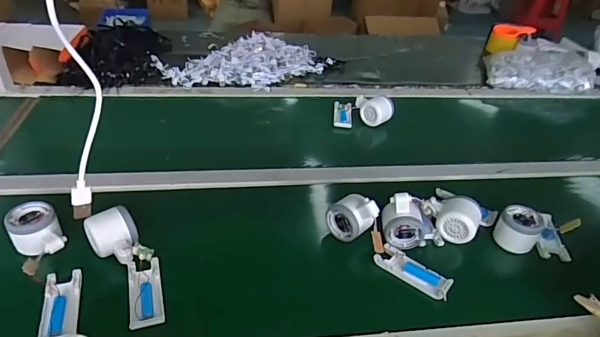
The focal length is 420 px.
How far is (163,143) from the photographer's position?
2.886ft

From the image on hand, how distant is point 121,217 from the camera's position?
21.81 inches

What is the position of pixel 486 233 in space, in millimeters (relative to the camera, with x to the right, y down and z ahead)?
(297, 104, 663)

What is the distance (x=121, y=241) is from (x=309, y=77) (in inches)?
28.44

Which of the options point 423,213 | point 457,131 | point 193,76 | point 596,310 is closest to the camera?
point 596,310

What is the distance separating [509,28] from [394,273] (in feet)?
3.440

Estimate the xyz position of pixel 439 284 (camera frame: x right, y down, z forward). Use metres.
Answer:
(0.187, 0.156, 0.557)

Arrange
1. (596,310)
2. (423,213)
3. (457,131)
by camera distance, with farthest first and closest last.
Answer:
1. (457,131)
2. (423,213)
3. (596,310)

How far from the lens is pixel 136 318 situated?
0.482 m

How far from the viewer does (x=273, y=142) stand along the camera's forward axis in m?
0.900

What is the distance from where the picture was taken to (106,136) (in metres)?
0.935

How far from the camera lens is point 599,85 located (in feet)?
3.684

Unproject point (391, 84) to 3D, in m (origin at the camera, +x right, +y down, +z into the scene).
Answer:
(0.235, -0.217, 1.088)

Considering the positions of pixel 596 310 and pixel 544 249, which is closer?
pixel 596 310

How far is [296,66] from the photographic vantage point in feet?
3.638

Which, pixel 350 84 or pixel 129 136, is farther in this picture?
pixel 350 84

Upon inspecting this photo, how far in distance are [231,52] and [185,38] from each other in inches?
10.74

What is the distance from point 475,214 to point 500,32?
0.902 meters

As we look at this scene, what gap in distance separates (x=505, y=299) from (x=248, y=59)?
765 millimetres

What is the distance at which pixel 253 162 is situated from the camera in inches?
35.22

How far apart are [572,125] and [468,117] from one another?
1.206 feet

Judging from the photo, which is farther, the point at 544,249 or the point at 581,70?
the point at 581,70

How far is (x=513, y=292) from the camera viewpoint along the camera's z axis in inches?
25.85
